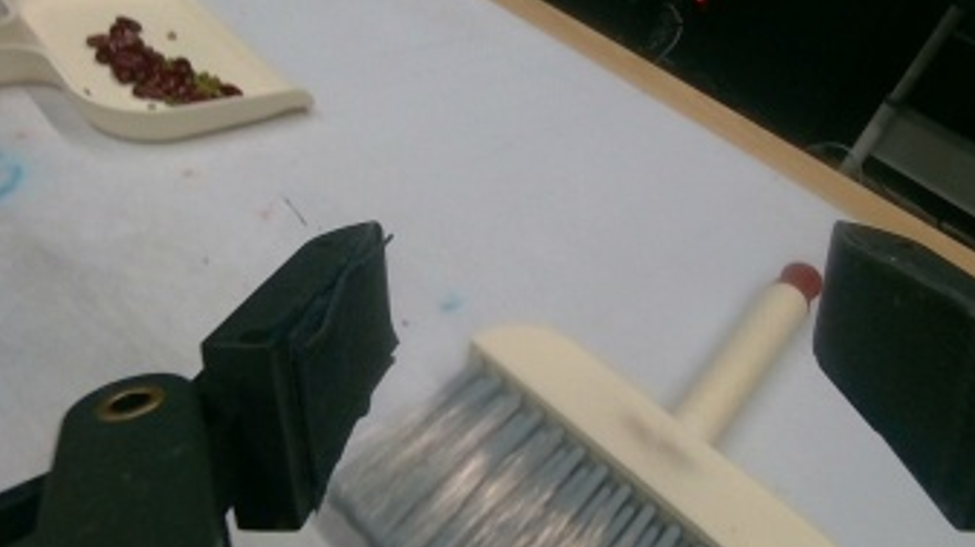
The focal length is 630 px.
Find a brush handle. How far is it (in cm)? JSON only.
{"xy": [771, 322], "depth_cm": 28.2}
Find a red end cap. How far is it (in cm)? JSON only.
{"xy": [799, 276], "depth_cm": 30.9}
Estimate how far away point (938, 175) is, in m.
1.504
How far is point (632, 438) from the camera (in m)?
0.213
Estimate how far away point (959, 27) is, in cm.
136.4
